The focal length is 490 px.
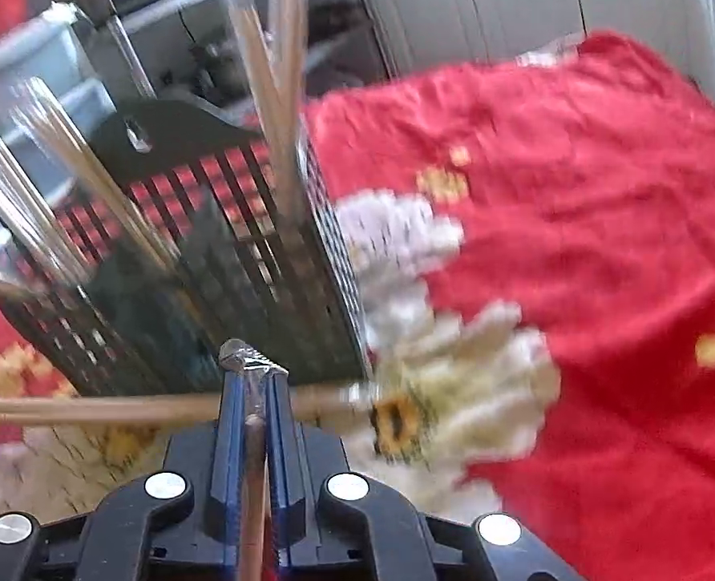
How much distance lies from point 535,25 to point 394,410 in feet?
5.91

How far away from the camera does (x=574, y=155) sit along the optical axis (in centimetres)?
34.0

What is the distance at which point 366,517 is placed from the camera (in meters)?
0.07

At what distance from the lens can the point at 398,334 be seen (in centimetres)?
26.8

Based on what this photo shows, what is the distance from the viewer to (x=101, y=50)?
925mm

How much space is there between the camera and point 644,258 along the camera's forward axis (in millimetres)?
248

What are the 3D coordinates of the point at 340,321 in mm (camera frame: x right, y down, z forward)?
(-8, 14, 224)

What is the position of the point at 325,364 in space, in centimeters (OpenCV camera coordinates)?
(-1.5, 3.6, 24.1)

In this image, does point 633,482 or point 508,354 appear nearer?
point 633,482

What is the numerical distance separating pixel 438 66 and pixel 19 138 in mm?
1611

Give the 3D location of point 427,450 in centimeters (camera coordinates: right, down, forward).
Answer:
(3.3, 7.1, 21.2)

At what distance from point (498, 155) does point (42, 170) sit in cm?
88.3

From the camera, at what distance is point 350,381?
0.24m

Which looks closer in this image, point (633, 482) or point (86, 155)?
point (633, 482)

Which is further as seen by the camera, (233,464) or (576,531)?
(576,531)

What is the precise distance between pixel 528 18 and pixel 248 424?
6.210 ft

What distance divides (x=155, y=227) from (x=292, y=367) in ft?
0.36

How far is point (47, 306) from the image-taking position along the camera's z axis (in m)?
0.21

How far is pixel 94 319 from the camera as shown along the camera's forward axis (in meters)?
0.22

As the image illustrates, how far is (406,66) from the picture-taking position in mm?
1911

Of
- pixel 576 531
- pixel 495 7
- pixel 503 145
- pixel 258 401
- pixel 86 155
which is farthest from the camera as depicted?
pixel 495 7

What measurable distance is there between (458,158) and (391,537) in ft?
1.15

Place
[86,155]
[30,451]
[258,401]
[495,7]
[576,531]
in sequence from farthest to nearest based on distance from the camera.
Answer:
1. [495,7]
2. [30,451]
3. [86,155]
4. [576,531]
5. [258,401]
